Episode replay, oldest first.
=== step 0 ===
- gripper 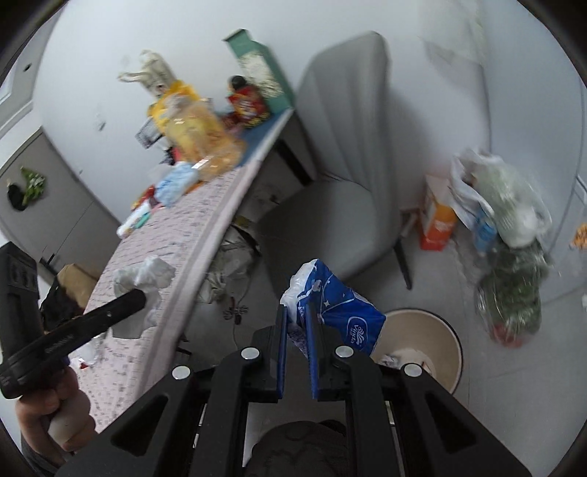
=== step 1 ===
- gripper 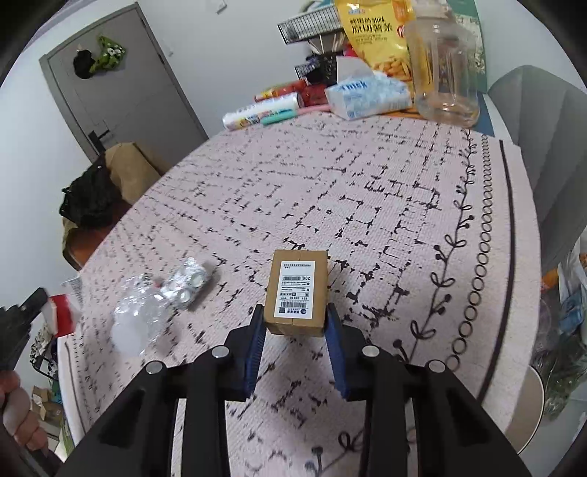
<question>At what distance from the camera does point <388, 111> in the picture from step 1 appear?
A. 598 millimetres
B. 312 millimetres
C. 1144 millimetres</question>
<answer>B.</answer>
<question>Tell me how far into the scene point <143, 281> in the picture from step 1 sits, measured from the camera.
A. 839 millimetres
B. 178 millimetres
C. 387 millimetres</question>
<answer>B.</answer>
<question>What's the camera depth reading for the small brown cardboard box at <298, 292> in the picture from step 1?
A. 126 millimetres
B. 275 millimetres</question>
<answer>A.</answer>
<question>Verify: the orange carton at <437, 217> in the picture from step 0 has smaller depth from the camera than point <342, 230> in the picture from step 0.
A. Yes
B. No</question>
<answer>B.</answer>
